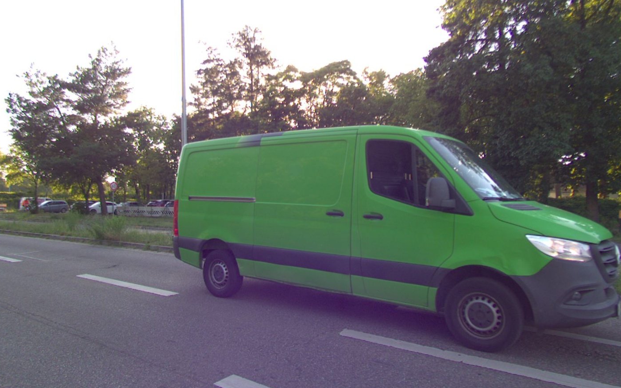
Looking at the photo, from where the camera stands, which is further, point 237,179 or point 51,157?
point 51,157

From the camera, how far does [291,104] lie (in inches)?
1811

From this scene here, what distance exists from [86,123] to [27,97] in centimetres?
507

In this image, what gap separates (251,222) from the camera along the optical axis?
6004mm

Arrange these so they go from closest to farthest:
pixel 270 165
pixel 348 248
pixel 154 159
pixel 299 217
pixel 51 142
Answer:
pixel 348 248
pixel 299 217
pixel 270 165
pixel 51 142
pixel 154 159

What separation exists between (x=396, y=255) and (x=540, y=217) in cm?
145

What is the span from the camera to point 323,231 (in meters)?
5.33

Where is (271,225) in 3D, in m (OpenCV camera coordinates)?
(-0.51, 0.41, 5.80)

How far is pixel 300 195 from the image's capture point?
18.3 ft

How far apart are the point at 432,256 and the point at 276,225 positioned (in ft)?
6.79

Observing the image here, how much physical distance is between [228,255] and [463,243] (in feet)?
10.4

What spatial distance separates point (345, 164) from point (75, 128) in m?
43.3

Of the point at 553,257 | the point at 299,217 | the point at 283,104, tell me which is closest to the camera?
the point at 553,257

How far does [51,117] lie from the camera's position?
34187 mm

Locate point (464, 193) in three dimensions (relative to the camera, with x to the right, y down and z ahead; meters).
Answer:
(1.65, -0.01, 4.94)

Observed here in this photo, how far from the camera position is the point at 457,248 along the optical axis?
4454 millimetres

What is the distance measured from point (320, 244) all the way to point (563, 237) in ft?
8.12

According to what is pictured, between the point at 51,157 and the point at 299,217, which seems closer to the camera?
the point at 299,217

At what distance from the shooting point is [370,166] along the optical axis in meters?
6.47

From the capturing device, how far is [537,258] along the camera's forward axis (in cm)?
425

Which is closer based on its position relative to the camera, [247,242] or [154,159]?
[247,242]

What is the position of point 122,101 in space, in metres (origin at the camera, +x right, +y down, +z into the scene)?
(-17.25, -8.24, 39.25)

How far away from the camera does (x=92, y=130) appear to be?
3629cm
